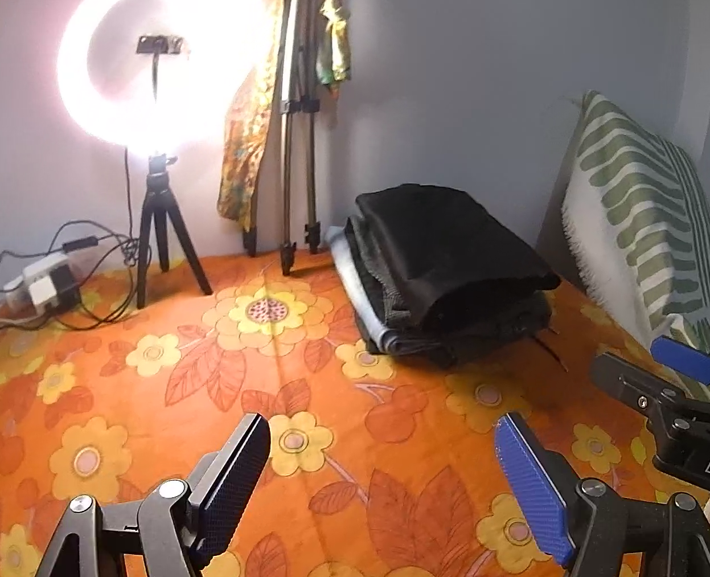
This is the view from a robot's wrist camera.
**Question:** Depth-wise, the yellow patterned cloth near x=251, y=135 or the small black tripod near x=155, y=75: which comes first?
**Answer:** The small black tripod.

**Question:** If you measured from the camera, would point x=524, y=372 or point x=614, y=249 be closer?
**Answer:** Point x=524, y=372.

**Question:** Which is closer: point x=316, y=366, point x=389, y=60?
**Answer:** Point x=316, y=366.

